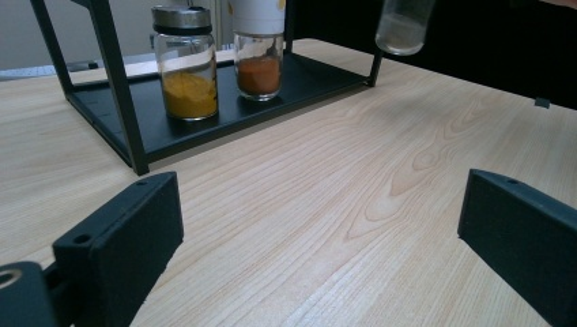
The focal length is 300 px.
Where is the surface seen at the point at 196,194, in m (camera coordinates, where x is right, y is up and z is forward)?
(-0.076, -0.025, 0.243)

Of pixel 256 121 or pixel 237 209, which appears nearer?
pixel 237 209

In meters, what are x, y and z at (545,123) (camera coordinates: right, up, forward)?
(0.425, 0.068, 0.486)

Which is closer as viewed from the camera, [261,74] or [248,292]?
[248,292]

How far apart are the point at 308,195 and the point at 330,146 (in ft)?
0.33

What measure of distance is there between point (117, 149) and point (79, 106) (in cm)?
11.5

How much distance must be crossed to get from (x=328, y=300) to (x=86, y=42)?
64.22 inches

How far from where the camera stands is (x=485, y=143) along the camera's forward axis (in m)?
0.39

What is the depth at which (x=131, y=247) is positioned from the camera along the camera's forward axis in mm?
69

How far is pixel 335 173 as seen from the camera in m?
0.29

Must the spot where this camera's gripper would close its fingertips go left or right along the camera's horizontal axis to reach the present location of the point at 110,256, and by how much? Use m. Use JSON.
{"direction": "left", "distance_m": 0.047}

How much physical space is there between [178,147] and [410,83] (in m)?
0.49

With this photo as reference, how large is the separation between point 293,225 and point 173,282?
0.09m

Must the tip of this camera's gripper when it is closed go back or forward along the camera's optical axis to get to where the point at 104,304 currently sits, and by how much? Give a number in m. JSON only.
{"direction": "back", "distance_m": 0.053}

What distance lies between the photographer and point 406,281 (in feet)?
0.63

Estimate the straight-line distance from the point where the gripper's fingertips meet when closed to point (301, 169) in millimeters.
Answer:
178

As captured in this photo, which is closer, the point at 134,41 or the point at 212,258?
the point at 212,258

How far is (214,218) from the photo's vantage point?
0.22 meters

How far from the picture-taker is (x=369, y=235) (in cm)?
22.4

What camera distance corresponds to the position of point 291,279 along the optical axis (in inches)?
7.25

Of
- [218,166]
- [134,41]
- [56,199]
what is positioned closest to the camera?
[56,199]

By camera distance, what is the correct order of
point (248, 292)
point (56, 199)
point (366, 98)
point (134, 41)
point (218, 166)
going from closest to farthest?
point (248, 292)
point (56, 199)
point (218, 166)
point (366, 98)
point (134, 41)

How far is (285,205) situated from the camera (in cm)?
24.3

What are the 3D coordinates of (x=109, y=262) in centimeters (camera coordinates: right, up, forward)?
(-3.7, -2.0, 6.1)

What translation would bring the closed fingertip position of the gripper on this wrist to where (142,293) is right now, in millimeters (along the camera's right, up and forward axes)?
(-46, -25, -41)

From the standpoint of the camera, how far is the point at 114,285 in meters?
0.06

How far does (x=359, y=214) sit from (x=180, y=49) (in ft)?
0.80
